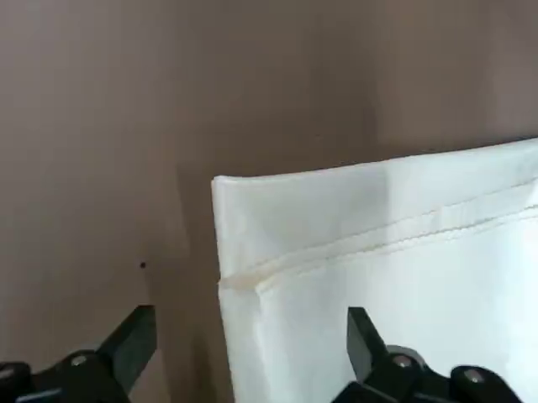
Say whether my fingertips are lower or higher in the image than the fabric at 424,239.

lower

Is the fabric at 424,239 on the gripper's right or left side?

right

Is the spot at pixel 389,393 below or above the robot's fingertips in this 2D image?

below

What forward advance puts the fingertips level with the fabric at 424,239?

0.091 meters

